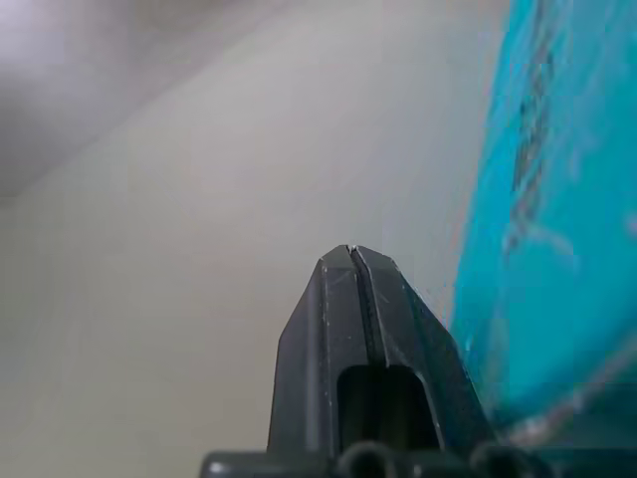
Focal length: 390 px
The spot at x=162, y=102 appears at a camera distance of 198 millimetres.
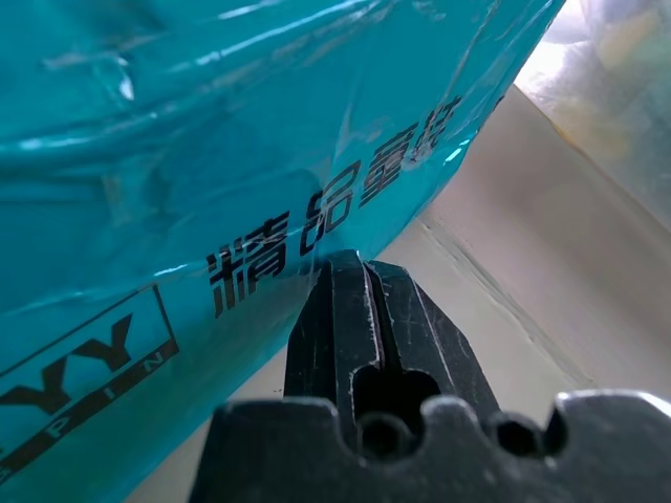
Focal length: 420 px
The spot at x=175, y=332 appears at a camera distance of 70 millimetres.
